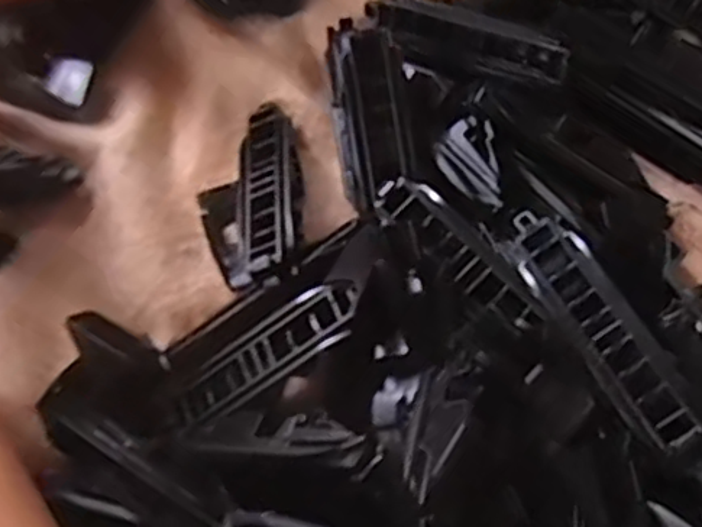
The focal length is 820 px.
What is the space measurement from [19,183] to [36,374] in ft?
0.22

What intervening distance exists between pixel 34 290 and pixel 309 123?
114 millimetres

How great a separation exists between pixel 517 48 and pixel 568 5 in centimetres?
3.9

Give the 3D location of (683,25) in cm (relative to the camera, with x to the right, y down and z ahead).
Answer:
(12.4, -8.9, 30.1)

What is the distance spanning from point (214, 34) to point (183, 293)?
10.3 cm

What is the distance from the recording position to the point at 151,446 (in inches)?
9.99

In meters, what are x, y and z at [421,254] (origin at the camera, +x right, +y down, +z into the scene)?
(0.022, -0.003, 0.251)

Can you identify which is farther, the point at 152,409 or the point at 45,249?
the point at 45,249

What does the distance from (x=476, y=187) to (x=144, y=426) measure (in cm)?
13.2

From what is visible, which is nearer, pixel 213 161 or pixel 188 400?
pixel 188 400

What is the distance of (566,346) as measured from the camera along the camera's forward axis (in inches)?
9.28

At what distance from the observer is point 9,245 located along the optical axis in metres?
0.29

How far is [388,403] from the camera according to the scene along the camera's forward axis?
9.50 inches

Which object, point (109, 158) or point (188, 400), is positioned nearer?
point (188, 400)

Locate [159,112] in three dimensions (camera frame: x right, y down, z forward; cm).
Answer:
(-7.1, -5.6, 31.2)

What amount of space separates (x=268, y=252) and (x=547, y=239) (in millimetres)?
87

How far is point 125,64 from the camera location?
0.32 metres

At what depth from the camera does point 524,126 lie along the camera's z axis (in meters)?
0.28

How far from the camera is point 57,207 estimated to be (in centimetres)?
30.3

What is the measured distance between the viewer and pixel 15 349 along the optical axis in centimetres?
28.5

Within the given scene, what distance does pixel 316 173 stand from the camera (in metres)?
0.31
